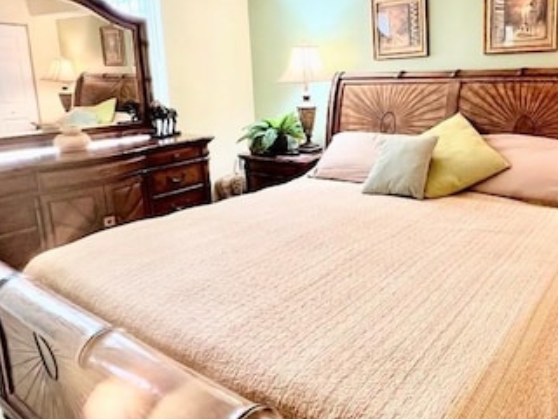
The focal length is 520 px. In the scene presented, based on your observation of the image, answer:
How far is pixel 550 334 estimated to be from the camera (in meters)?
1.34

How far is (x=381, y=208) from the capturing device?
2495 millimetres

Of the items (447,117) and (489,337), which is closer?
(489,337)

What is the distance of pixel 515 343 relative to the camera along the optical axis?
3.93ft

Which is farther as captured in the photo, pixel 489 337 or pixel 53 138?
pixel 53 138

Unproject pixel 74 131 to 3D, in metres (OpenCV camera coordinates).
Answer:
(-1.26, -0.49, 3.60)

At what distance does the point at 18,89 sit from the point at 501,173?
289 centimetres

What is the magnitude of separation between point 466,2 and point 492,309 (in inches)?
99.4

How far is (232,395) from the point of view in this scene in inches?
40.9

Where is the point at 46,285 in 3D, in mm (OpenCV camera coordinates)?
(-786, 266, 1983)

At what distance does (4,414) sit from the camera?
238 cm

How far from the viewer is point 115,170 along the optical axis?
11.3 feet

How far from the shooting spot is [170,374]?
1143 millimetres

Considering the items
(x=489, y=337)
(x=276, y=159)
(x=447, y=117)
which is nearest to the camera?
(x=489, y=337)

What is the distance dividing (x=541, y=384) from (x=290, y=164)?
2693mm

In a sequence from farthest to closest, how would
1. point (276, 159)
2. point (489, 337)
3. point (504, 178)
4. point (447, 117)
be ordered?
point (276, 159) → point (447, 117) → point (504, 178) → point (489, 337)

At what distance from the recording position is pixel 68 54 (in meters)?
3.65

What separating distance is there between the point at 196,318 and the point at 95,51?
284cm

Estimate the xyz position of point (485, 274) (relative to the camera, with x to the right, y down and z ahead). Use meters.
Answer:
(0.67, 0.21, 1.58)

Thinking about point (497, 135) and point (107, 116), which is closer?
point (497, 135)

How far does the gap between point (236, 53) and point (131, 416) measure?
376 centimetres

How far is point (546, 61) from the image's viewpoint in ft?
9.51

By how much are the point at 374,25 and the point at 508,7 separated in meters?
1.00
